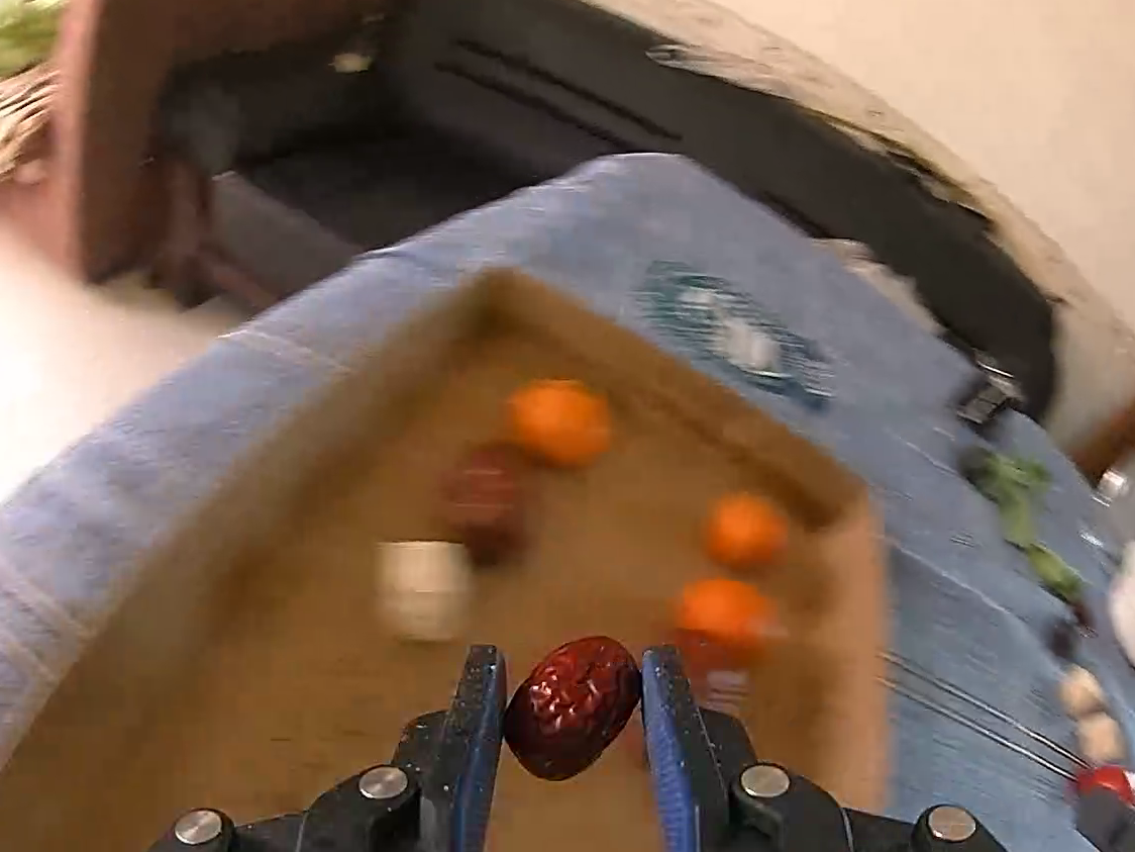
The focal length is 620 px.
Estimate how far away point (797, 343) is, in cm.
43.5
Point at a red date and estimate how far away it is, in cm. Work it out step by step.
Location: (575, 703)
Edge pixels: (532, 670), (611, 740)
Size in the image = sqrt((611 - 532)**2 + (740 - 670)**2) = 106 px
Physical size ~ 1.9 cm
Depth = focal length * physical size / size in the image = 620 * 1.9 / 106 = 11.1 cm
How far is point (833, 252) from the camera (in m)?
1.010
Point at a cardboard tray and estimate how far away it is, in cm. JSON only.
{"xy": [243, 680], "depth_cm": 14.4}
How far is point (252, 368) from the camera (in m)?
0.207
